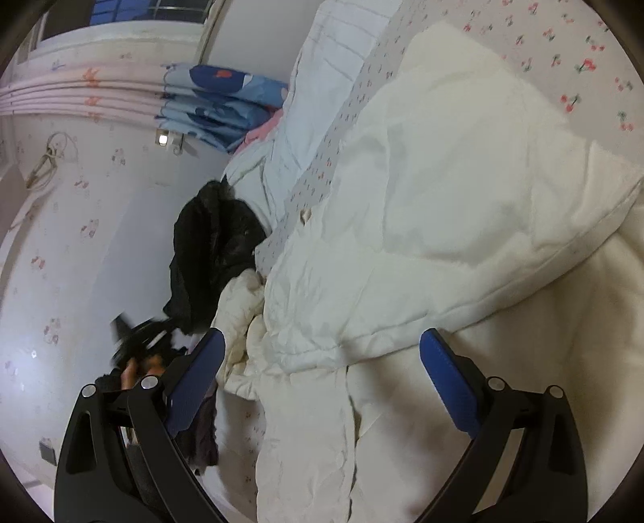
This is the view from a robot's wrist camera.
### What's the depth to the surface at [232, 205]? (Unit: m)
0.700

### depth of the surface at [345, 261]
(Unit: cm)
19.4

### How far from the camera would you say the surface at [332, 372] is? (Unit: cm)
20.3

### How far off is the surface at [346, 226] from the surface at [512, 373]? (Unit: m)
0.162

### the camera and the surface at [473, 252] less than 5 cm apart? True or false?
false

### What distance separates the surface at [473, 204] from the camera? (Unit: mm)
105

